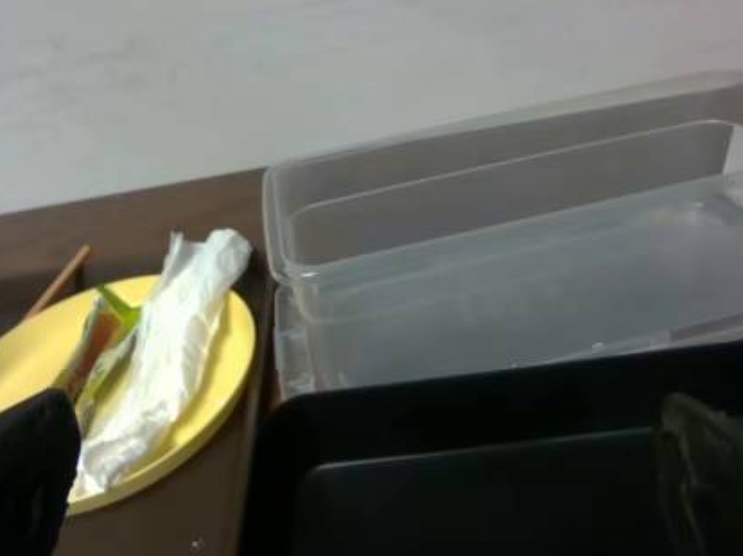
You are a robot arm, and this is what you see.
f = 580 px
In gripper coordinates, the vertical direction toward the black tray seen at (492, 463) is down.
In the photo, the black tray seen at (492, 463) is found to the right of the gripper.
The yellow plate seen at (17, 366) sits 35.3 cm from the gripper's fingertips.
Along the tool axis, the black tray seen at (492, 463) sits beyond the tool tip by 12.6 cm.
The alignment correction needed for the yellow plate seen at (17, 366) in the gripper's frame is 21.8 cm left and 16.1 cm down.
